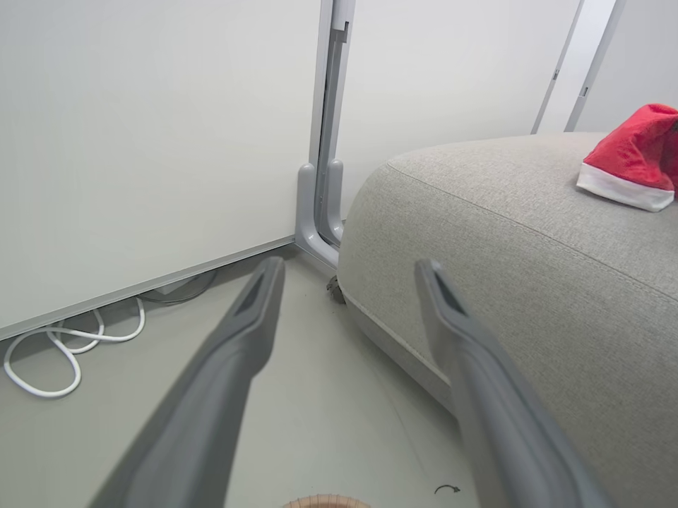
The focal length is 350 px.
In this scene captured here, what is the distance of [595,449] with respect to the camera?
0.973 feet

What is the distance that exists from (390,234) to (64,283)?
0.474m

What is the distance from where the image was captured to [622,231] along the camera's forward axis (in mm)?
301

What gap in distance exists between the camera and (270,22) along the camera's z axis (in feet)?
1.705

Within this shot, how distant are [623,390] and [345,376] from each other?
1.254 feet

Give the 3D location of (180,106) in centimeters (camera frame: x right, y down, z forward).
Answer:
(-22.6, -21.2, 49.6)

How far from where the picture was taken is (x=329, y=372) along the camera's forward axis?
0.568 m

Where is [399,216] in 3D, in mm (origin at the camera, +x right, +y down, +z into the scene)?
(77, -47, 432)

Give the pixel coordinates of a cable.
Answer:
(71, 345)

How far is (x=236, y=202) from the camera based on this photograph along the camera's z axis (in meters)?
0.640

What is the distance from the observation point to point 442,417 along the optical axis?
51.5 cm

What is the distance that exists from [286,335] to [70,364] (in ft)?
1.069

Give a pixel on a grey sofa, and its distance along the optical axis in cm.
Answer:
[580, 281], 29.0 cm

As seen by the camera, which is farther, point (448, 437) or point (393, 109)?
point (393, 109)

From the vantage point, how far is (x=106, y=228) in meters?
0.513

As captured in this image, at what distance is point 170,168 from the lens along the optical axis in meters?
0.532

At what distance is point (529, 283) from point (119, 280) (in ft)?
1.916

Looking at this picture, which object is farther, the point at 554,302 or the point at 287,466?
the point at 287,466

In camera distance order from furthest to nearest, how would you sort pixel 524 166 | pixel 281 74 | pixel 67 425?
pixel 281 74 > pixel 67 425 > pixel 524 166
